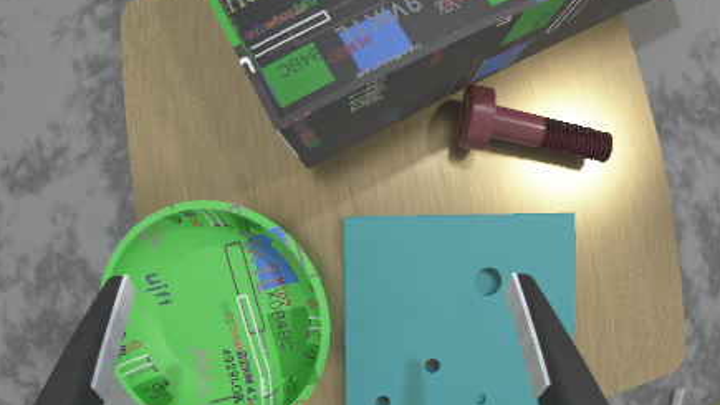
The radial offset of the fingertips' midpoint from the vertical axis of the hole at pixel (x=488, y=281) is 0.071 m.
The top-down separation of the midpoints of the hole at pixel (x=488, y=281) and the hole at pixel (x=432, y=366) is 0.048 m.
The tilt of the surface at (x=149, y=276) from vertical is 48°.
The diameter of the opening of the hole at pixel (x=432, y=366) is 0.007 m.
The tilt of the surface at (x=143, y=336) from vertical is 45°.
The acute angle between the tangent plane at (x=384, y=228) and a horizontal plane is 0°.
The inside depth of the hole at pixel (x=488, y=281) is 0.007 m.
